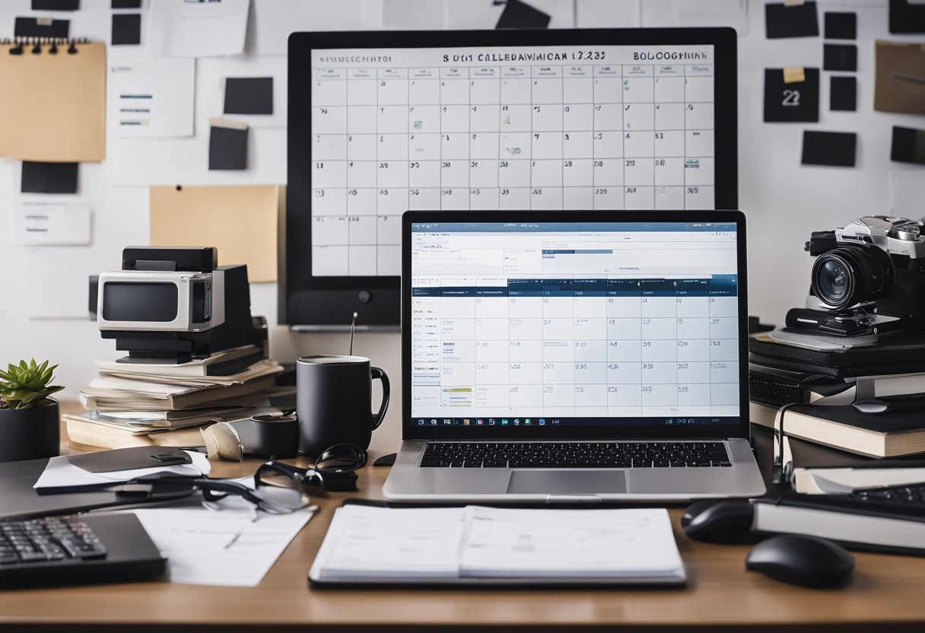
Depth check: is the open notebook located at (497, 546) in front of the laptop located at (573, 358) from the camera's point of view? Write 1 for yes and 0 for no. 1
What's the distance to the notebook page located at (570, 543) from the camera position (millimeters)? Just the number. 889
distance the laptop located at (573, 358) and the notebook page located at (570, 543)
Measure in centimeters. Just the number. 26.7
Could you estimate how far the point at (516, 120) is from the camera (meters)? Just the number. 1.367
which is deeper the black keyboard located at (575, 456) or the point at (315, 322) point at (315, 322)
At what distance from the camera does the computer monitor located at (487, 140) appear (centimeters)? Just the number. 136.9
